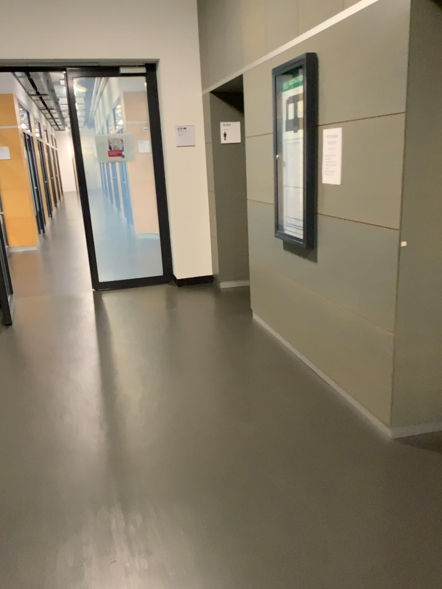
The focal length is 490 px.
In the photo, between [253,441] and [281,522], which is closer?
[281,522]

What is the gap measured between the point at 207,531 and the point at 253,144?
287 centimetres

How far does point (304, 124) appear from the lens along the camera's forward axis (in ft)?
9.59

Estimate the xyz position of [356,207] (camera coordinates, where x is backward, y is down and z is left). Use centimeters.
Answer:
(-256, -43, -72)

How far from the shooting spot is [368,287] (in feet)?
8.36

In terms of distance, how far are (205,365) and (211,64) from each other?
3077 mm

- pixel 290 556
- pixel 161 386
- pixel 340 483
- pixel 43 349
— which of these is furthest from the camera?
pixel 43 349

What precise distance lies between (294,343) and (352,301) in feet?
3.09

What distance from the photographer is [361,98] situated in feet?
7.76

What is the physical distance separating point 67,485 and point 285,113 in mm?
2532

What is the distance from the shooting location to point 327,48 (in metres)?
2.64

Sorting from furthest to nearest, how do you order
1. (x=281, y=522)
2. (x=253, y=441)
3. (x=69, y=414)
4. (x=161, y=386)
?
(x=161, y=386), (x=69, y=414), (x=253, y=441), (x=281, y=522)

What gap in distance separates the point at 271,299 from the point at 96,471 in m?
2.04

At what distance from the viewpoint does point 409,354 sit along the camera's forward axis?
2.36 meters

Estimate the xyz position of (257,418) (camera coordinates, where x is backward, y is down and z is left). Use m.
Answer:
(-2.77, 0.75, -0.22)

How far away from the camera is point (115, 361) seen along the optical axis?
366 cm

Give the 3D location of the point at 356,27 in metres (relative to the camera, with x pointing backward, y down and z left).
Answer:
(-2.34, -1.26, -0.66)

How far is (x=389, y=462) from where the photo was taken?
7.60 ft

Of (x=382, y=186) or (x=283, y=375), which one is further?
(x=283, y=375)

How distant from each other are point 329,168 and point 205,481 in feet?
5.91

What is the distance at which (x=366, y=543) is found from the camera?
185 cm

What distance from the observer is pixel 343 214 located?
2.70 m

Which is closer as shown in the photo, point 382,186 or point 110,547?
point 110,547
